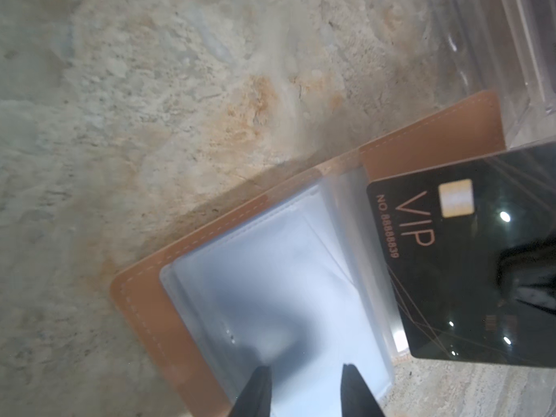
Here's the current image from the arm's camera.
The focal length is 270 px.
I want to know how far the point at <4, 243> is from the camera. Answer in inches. roughly 3 inches
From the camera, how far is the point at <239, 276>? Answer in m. roughly 0.10 meters
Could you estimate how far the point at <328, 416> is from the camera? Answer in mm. roughly 115 millimeters
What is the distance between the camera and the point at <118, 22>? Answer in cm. roughly 9 centimeters
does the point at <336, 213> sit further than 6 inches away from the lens nope
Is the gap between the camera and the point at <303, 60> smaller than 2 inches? nope
